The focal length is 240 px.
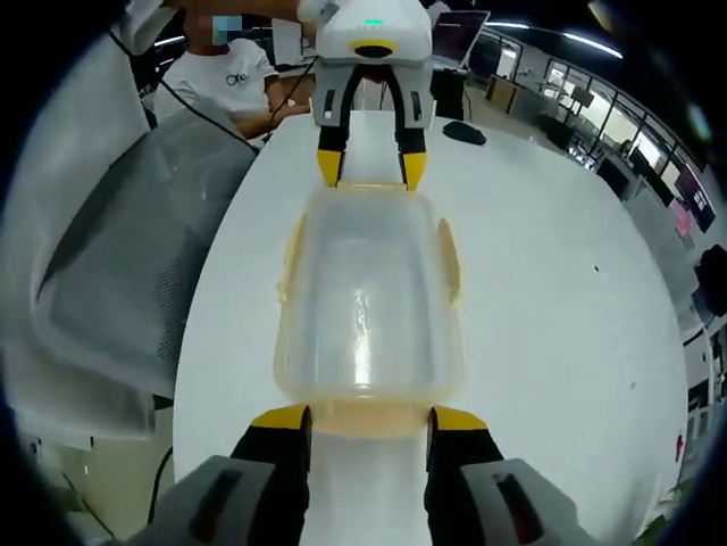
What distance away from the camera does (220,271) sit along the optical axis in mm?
241

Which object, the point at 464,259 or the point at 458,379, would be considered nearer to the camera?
the point at 458,379

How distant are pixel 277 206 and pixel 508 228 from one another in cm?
32.2

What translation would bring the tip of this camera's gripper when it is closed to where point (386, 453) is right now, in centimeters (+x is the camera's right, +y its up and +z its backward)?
(0.6, -7.5, -3.2)

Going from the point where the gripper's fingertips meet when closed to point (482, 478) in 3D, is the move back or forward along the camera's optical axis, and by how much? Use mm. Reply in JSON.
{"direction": "back", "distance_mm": 83}

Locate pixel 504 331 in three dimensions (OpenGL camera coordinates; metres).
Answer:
(0.142, -0.042, -0.213)

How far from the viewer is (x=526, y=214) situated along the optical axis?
0.309m

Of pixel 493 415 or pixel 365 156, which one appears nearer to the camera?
pixel 493 415

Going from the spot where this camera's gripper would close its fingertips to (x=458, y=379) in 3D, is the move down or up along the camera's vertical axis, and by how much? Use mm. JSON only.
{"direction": "down", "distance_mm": 23}

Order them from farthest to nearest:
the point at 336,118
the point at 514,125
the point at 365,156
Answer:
the point at 514,125 → the point at 365,156 → the point at 336,118

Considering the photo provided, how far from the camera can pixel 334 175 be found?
0.641 feet

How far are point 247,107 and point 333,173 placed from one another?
2.558 ft

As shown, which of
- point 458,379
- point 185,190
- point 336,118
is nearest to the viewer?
point 336,118

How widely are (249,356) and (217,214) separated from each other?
0.241 m

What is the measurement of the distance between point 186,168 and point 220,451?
365 millimetres

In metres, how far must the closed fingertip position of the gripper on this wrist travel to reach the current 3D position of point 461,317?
0.127

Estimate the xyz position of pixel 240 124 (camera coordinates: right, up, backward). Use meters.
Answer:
(-0.406, 0.537, -0.557)

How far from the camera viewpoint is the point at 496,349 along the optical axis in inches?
8.03

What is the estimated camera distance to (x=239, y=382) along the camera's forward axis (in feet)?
0.600

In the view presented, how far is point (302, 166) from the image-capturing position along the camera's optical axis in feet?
1.128

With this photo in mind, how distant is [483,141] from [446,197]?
26.5cm

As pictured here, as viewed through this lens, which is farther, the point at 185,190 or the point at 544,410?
the point at 185,190

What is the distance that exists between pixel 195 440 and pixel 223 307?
142 mm

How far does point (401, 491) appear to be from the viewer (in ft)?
0.465

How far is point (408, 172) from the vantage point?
0.628 feet

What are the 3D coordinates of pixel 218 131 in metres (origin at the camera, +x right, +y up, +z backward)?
(-0.264, 0.285, -0.297)

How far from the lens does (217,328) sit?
20.7 cm
